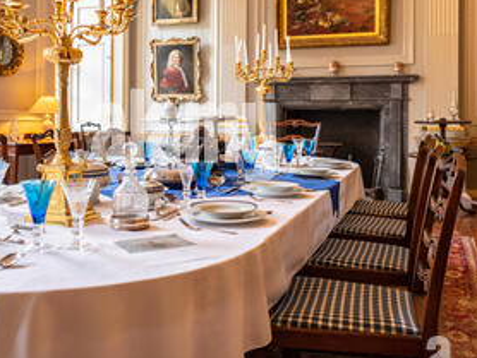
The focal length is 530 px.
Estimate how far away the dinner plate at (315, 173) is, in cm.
264.1
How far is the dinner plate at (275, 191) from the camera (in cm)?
201.6
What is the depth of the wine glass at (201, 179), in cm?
191.1
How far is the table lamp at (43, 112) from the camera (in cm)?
509.0
